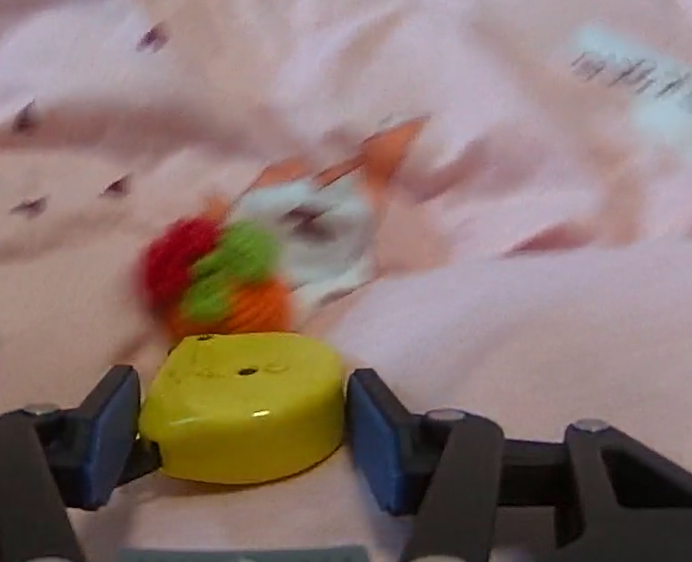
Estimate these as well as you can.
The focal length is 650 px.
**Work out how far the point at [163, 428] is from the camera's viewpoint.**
12.0 cm

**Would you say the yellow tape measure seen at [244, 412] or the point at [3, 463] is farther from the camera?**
The yellow tape measure seen at [244, 412]

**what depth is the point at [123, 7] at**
27.6 cm

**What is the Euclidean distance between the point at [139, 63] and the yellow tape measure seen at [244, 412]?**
19.6 cm

